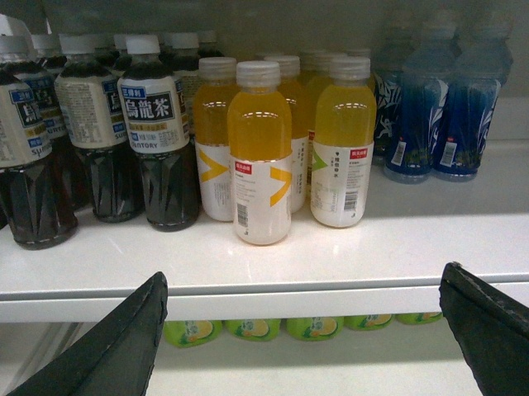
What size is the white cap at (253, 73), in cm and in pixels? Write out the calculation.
Real size ≈ 3.8 cm
Endpoints: (236, 73), (279, 73)
Size in the image = 279 − 236 = 43 px
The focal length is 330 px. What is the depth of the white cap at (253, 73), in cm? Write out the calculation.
Depth = focal length × real size ÷ size in the image = 330 × 3.8 ÷ 43 = 29.2 cm
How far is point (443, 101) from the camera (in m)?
0.455
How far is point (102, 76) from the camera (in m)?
0.336
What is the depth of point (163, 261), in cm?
34.3
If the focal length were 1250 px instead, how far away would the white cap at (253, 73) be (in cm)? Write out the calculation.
Depth = focal length × real size ÷ size in the image = 1250 × 3.8 ÷ 43 = 110.5 cm
